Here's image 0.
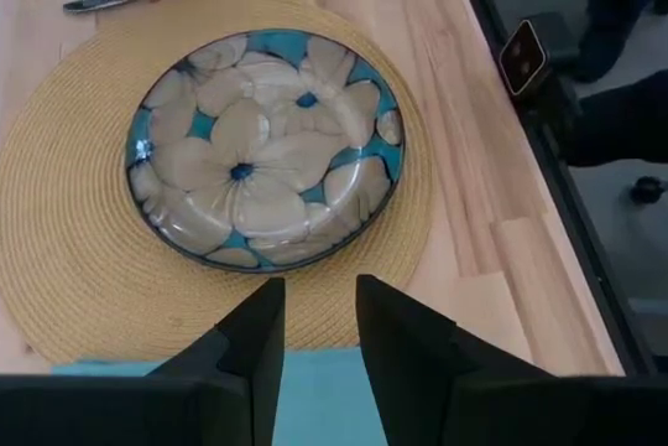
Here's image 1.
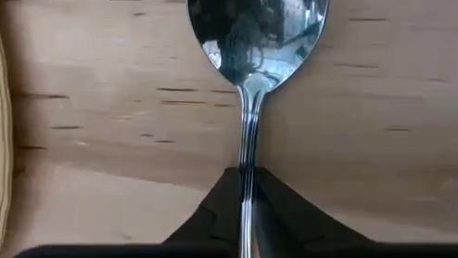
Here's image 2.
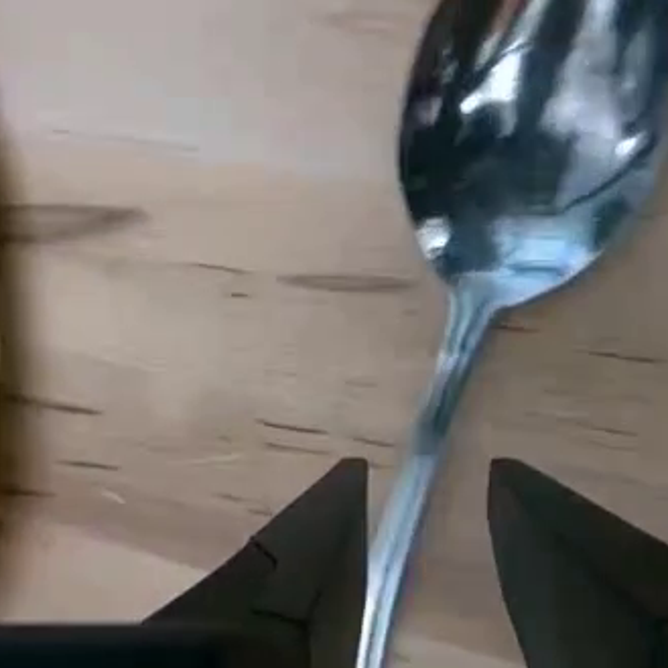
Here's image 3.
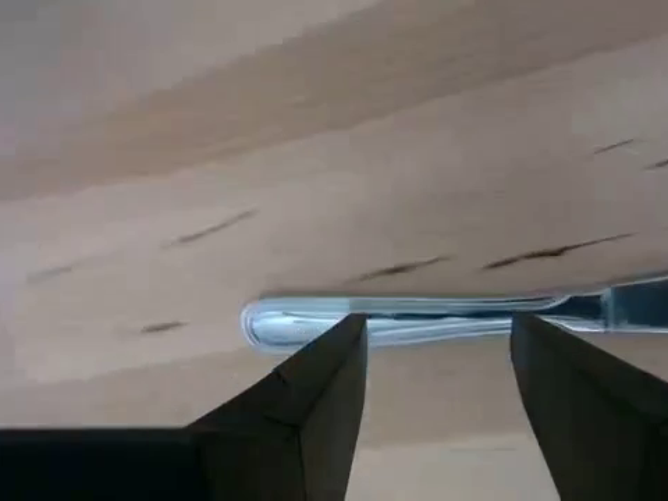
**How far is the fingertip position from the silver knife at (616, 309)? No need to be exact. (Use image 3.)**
2 inches

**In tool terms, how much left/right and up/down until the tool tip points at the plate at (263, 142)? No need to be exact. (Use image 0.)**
1 inch to the left, 0 inches up

